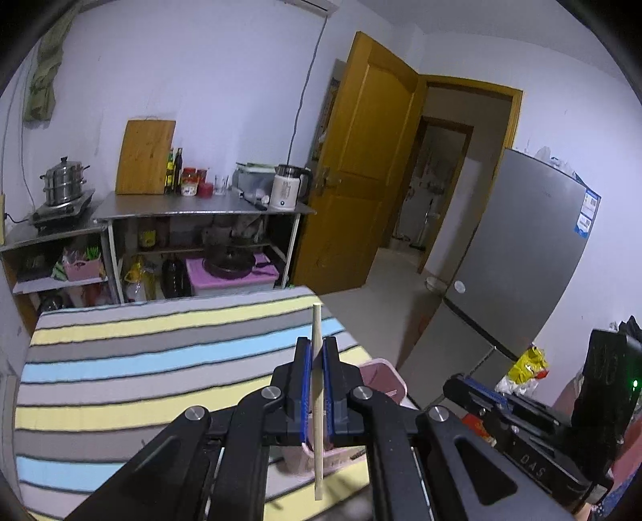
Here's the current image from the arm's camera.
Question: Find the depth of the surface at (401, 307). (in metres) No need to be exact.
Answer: 2.14 metres.

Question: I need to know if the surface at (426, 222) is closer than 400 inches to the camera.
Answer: Yes.

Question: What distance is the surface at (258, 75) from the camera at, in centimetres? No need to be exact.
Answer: 111 centimetres.

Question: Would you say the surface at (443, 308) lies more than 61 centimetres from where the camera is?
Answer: Yes.

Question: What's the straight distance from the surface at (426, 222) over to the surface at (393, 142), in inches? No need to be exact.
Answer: 101 inches.

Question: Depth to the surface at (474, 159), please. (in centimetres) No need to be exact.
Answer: 213 centimetres.

